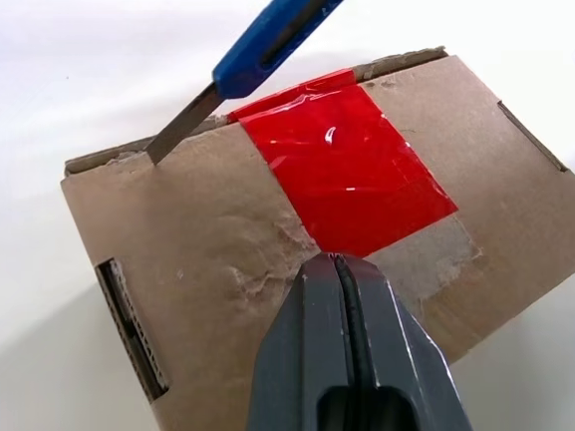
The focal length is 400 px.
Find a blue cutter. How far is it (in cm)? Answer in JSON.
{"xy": [286, 22], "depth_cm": 9.2}
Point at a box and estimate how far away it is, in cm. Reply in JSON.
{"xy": [198, 241], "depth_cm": 10.7}
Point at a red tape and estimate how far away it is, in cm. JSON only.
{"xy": [360, 189], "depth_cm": 12.5}
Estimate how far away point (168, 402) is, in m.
0.088
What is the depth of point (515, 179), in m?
0.138
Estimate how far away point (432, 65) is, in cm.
16.1
